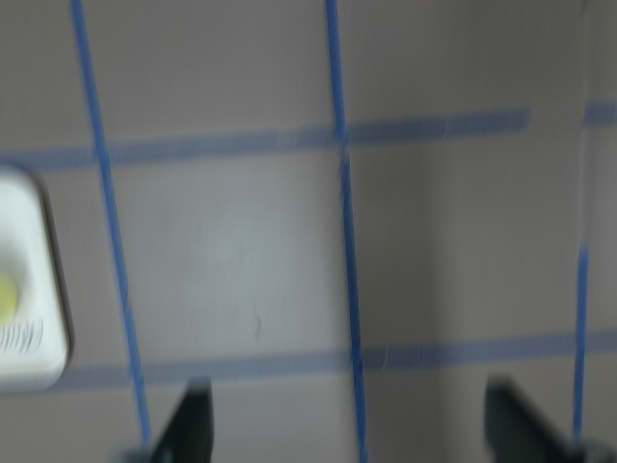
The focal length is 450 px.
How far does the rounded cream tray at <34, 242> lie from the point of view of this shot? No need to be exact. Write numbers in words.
forty-six centimetres
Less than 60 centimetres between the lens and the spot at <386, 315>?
yep
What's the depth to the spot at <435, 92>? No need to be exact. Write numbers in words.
forty-three centimetres
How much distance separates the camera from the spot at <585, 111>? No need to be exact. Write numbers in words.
forty-four centimetres
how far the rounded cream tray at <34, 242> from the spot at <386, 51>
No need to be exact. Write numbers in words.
forty centimetres
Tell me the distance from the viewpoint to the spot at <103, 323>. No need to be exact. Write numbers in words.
forty-eight centimetres
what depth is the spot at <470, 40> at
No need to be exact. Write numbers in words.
forty-two centimetres
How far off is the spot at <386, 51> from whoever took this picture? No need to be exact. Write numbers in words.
forty-three centimetres
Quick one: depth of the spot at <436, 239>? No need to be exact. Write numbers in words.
forty-six centimetres
